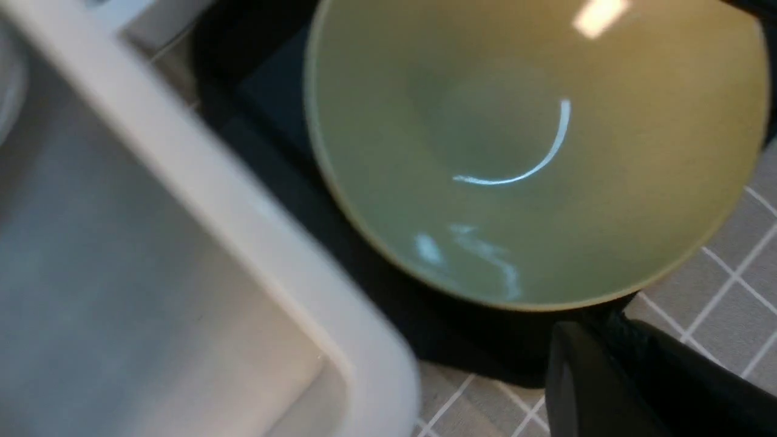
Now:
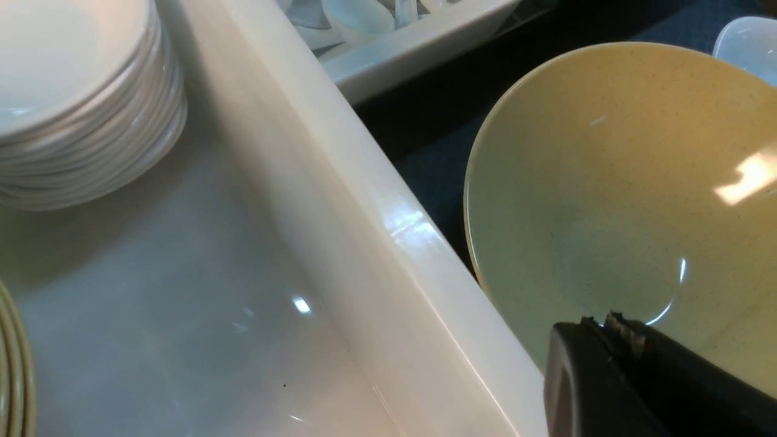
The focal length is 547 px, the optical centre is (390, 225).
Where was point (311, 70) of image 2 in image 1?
[64, 23]
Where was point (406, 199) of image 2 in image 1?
[196, 145]
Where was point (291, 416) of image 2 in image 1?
[215, 340]
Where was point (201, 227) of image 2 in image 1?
[77, 185]
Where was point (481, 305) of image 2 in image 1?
[292, 235]
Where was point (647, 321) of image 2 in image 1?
[534, 169]
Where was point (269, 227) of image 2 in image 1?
[143, 169]
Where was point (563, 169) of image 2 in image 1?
[422, 32]
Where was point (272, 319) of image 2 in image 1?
[174, 258]
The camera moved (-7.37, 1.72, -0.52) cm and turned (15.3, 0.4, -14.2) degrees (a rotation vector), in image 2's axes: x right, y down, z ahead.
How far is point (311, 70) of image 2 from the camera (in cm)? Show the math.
Match in image 1: (64, 23)
Lens distortion: small
With the camera's turn undone = (64, 23) rotated by (-15.3, -0.4, 14.2) degrees = (122, 108)
Parallax in x = 122 - 311 = -189 px
Pixels from centre = 122 - 390 = -268 px
Depth = (focal length * move right - pixels from centre * move ahead) / parallax = (547 * (-7.37) - (-268) * (-0.52)) / (-189) = (-4031.39 - 139.36) / (-189) = -4170.75 / (-189) = 22.1 cm
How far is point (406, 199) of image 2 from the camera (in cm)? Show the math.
Match in image 1: (196, 145)
Lens distortion: small
With the camera's turn undone = (196, 145) rotated by (-15.3, -0.4, 14.2) degrees = (202, 245)
Parallax in x = 202 - 406 = -204 px
Pixels from centre = 202 - 390 = -188 px
Depth = (focal length * move right - pixels from centre * move ahead) / parallax = (547 * (-7.37) - (-188) * (-0.52)) / (-204) = (-4031.39 - 97.76) / (-204) = -4129.15 / (-204) = 20.2 cm
